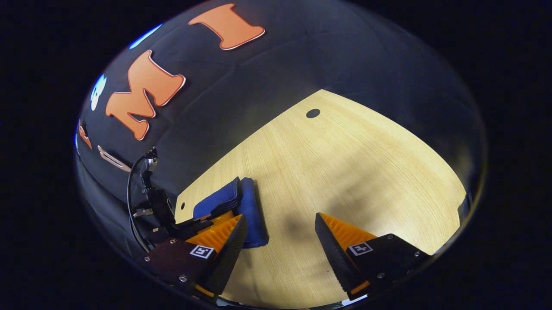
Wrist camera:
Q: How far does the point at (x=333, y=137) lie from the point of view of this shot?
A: 33.2 cm
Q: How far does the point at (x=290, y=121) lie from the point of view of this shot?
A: 48.9 cm
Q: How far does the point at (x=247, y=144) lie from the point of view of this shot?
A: 56.3 cm
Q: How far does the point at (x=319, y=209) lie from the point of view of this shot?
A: 23.7 cm
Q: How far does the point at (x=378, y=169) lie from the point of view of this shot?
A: 20.8 cm
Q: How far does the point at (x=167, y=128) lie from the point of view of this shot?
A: 41.1 cm
